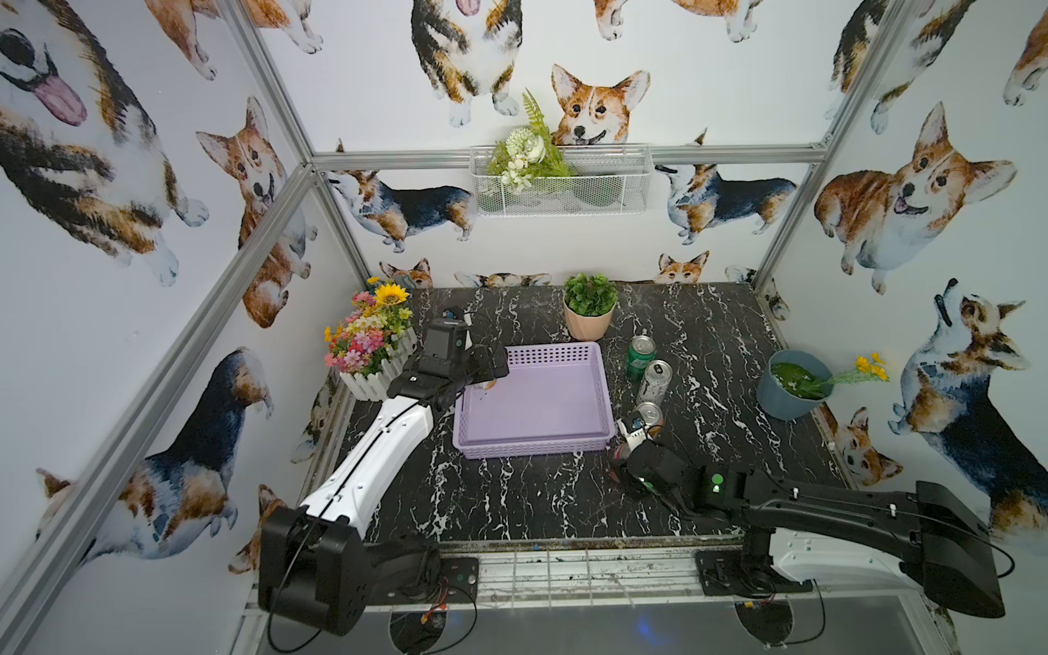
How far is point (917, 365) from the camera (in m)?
0.76
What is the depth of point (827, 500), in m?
0.50
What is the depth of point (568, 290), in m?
1.04
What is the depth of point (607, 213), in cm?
93.0
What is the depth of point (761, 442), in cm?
92.6
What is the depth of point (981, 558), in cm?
44.9
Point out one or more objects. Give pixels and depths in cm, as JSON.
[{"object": "green soda can", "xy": [642, 350], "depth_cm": 96.2}, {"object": "yellow artificial flower stem", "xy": [864, 370], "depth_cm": 82.9}, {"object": "green plant in pink pot", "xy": [589, 301], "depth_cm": 101.9}, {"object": "blue pot with moss", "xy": [795, 383], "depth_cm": 92.8}, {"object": "colourful flowers in white planter", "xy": [375, 334], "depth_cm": 90.1}, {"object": "white flower fern bouquet", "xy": [527, 153], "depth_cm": 79.3}]
